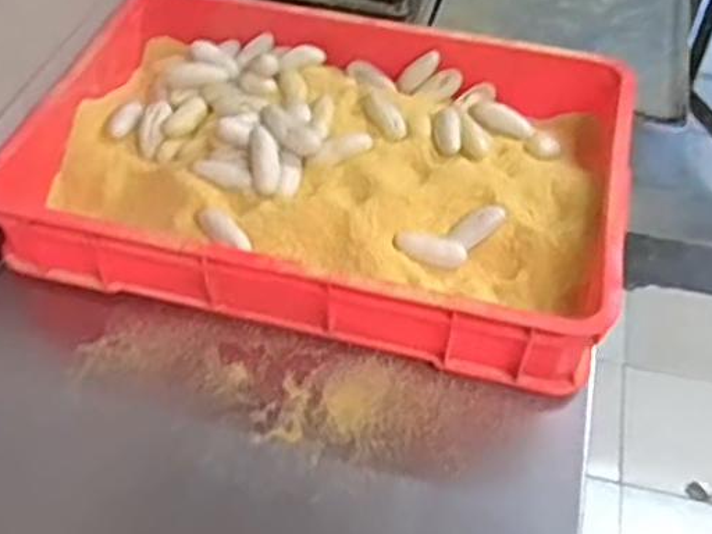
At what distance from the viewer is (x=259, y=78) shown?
0.973 m

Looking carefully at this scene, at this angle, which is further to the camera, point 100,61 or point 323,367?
point 100,61

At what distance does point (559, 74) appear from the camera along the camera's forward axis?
979 mm

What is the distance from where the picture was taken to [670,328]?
1.908 m

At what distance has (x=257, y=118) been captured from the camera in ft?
2.932

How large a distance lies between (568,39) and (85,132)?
0.682 meters

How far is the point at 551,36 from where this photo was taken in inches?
47.80

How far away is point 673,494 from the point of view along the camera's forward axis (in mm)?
1651

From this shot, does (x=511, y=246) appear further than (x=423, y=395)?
Yes

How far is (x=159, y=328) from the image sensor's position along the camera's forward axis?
0.798 metres

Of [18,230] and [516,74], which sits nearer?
[18,230]

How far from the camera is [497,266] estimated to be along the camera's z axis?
33.08 inches

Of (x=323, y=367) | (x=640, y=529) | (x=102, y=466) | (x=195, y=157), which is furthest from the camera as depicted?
(x=640, y=529)

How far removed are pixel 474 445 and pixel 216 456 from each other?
225mm

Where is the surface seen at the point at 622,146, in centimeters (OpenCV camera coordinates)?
(27.0, -12.1, 86.2)

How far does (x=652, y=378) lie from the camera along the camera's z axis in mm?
1811

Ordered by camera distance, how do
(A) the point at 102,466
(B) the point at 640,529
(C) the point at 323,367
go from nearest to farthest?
(A) the point at 102,466 → (C) the point at 323,367 → (B) the point at 640,529

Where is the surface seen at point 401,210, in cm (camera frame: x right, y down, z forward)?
(4.5, -5.7, 85.2)

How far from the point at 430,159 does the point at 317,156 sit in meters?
0.122

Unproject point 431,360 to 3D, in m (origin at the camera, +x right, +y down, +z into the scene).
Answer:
(0.070, 0.088, 0.767)

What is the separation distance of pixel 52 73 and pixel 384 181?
394mm

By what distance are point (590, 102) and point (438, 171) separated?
0.743ft

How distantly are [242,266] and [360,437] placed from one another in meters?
0.186
